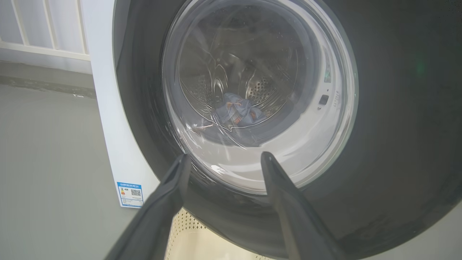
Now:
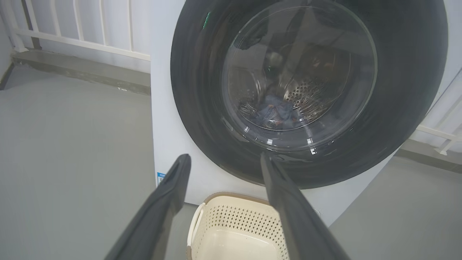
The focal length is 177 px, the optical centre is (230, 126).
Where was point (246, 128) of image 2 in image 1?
[205, 128]
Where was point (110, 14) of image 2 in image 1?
[57, 15]
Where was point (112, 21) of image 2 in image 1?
[59, 22]
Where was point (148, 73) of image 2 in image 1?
hidden
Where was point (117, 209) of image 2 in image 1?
[77, 227]
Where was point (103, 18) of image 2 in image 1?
[49, 20]
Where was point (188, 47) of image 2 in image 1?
[129, 47]
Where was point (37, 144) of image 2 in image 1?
out of view
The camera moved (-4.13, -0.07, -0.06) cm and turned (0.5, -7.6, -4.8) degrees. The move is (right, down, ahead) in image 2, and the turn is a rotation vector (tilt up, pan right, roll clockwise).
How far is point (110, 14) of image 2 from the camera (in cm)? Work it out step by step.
Match in image 1: (57, 15)
Lens distortion: too large to triangulate
Estimated depth ≈ 92.5 cm
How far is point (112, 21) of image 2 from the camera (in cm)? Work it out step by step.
Match in image 1: (59, 22)
Lens distortion: too large to triangulate
Estimated depth ≈ 94.1 cm
